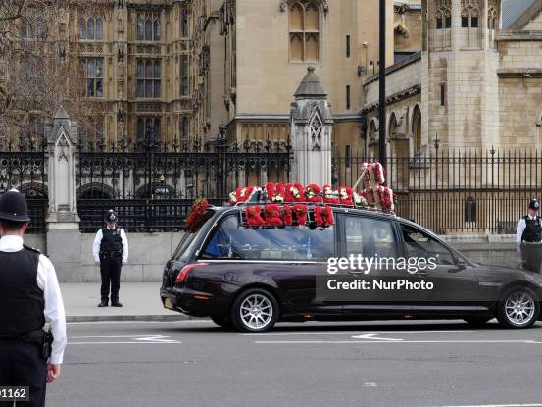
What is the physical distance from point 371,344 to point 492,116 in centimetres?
3010

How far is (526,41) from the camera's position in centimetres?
4422

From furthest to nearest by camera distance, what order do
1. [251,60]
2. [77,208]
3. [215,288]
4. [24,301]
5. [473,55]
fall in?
[251,60]
[473,55]
[77,208]
[215,288]
[24,301]

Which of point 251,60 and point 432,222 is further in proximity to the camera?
point 251,60

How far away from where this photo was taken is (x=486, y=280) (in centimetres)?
1719

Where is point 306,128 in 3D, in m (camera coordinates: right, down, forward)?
(0.71, -1.50, 26.44)

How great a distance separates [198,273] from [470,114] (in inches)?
1132

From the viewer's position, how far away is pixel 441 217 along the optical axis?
35190mm

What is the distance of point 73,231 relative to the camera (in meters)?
25.6

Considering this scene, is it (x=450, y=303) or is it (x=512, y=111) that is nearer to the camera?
(x=450, y=303)

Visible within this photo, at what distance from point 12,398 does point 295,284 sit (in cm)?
930

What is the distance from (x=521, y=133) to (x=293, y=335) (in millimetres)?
29561

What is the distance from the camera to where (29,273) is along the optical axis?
7826mm

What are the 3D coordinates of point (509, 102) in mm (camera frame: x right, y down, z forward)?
(8099, -3433, 44590)

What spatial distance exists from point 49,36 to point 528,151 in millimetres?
16294

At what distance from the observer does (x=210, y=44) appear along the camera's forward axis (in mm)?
63699

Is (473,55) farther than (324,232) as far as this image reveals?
Yes

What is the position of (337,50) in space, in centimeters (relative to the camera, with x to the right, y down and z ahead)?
(270, -620, 5315)

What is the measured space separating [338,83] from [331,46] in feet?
5.11

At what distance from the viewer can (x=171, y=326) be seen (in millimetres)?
18615

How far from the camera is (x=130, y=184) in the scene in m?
26.2

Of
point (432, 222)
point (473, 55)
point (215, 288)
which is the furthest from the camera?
point (473, 55)

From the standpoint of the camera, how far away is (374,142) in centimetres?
5059
